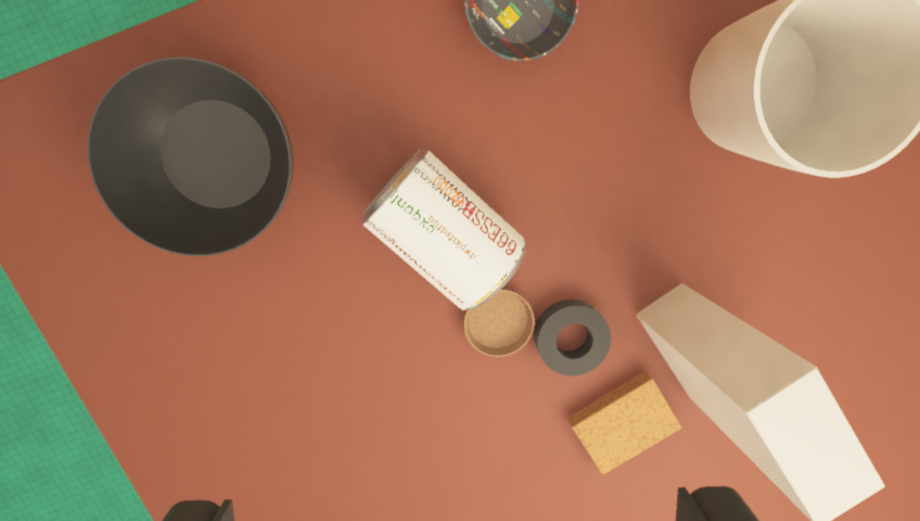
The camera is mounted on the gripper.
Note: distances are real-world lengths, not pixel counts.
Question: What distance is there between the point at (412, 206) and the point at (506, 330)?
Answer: 159 millimeters.

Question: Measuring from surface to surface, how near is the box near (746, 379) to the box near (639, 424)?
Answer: 20 millimeters.

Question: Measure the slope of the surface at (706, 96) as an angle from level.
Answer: 84°.

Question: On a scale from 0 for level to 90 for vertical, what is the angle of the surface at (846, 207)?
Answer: 0°.

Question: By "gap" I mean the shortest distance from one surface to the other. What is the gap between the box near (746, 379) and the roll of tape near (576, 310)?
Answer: 29 millimeters.

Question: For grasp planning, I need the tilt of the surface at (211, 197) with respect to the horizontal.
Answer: 0°.

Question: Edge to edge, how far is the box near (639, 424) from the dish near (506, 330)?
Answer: 86 millimeters.

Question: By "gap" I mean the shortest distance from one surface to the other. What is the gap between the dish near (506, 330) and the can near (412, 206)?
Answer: 8 millimeters.

